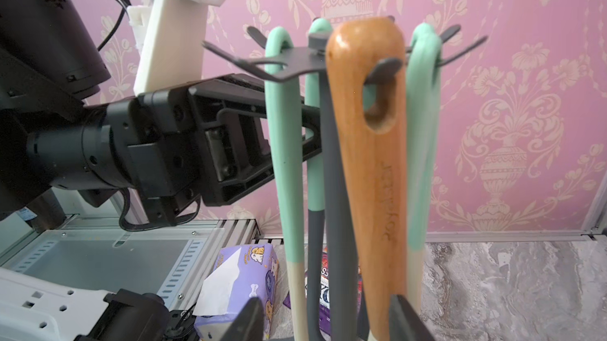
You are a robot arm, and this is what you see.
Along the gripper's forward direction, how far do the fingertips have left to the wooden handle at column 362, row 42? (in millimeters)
8 millimeters
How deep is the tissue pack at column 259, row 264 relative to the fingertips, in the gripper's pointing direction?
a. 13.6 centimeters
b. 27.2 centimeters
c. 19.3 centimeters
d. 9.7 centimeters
b. 27.2 centimeters
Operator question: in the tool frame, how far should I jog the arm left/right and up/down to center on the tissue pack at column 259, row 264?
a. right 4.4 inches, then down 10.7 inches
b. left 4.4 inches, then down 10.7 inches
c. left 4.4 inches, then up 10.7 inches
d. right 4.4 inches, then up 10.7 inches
b. left 4.4 inches, then down 10.7 inches
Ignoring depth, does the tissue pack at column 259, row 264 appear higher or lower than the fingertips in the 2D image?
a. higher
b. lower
a. higher
